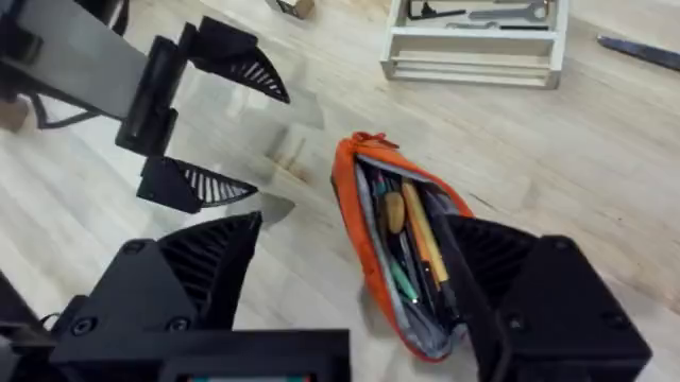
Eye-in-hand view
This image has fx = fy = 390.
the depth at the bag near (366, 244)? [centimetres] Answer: About 35.5 cm from the camera.
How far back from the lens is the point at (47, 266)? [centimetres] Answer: It's roughly 55.5 cm from the lens.
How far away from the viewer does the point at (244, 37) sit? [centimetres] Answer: It's roughly 36.5 cm from the lens.
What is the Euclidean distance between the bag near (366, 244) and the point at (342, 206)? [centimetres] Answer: About 6.3 cm, straight-line.
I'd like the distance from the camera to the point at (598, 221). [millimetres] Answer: That's 374 mm.
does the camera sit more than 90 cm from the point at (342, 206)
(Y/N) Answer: N.
